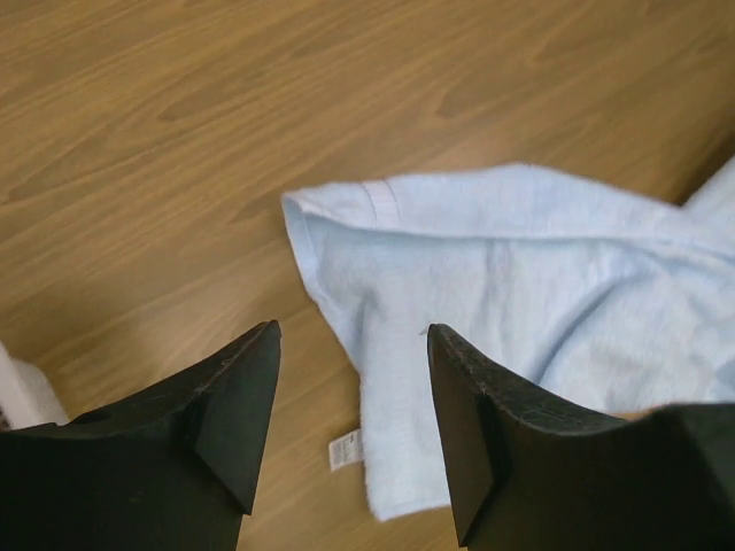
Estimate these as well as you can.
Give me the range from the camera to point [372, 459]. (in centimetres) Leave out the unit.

34.8

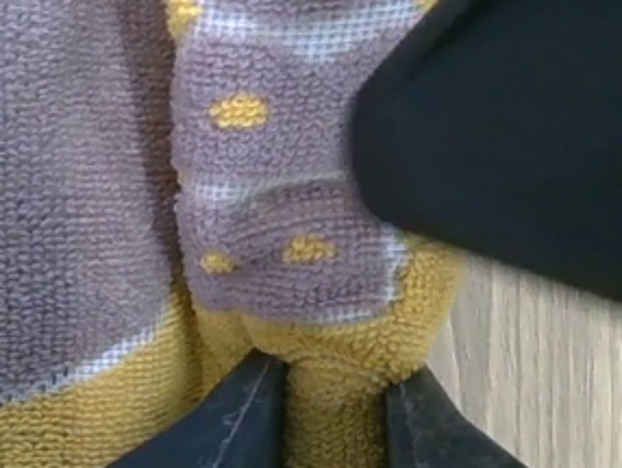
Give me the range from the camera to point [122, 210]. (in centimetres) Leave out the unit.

13.7

